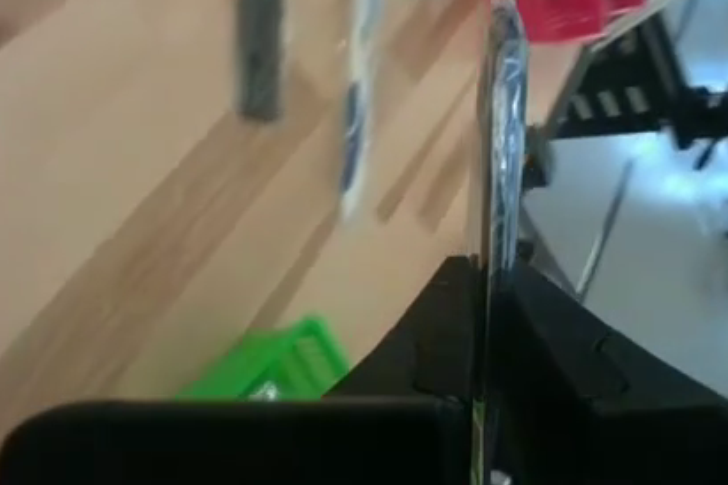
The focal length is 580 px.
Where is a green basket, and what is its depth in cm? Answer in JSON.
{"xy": [286, 363], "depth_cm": 30.9}
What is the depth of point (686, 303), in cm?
293.4
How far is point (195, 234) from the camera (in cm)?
30.1
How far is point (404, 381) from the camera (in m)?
0.060
